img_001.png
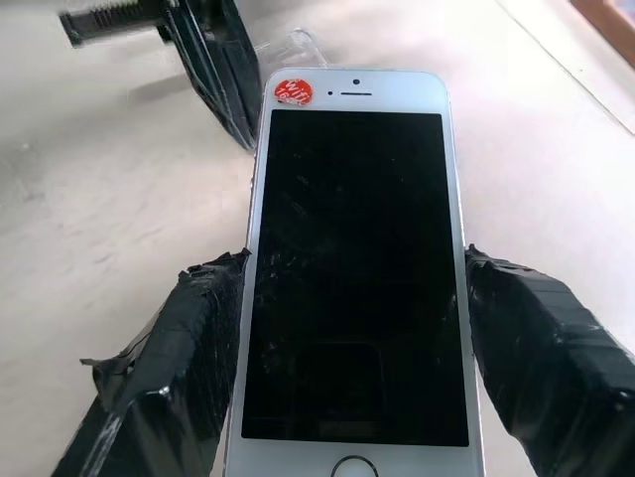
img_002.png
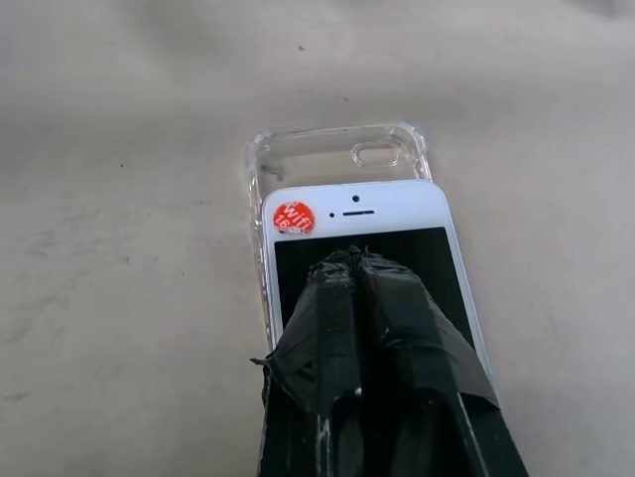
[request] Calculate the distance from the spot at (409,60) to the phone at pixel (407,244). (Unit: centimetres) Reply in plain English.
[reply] The spot at (409,60) and the phone at pixel (407,244) are 7.2 cm apart.
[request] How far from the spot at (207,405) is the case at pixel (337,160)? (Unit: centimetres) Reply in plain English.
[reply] The Euclidean distance from the case at pixel (337,160) to the spot at (207,405) measures 8.2 cm.
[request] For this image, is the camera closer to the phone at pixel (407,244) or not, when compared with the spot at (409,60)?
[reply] Yes
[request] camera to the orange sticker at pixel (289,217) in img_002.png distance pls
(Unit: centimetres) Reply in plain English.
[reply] The distance from the camera to the orange sticker at pixel (289,217) in img_002.png comes out to 11.2 cm.
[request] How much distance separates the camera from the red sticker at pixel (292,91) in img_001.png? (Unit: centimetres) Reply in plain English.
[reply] The red sticker at pixel (292,91) in img_001.png sits 12.6 cm from the camera.
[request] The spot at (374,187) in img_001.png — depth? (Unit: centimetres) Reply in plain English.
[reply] The distance from the camera to the spot at (374,187) in img_001.png comes out to 10.9 cm.
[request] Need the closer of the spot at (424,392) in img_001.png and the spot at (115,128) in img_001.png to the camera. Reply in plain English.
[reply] The spot at (424,392) in img_001.png and the spot at (115,128) in img_001.png differ in depth, and the closer of them is the spot at (424,392) in img_001.png.
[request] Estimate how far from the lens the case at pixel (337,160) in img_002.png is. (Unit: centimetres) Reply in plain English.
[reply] From where the picture was taken, the case at pixel (337,160) in img_002.png is about 12.9 cm away.
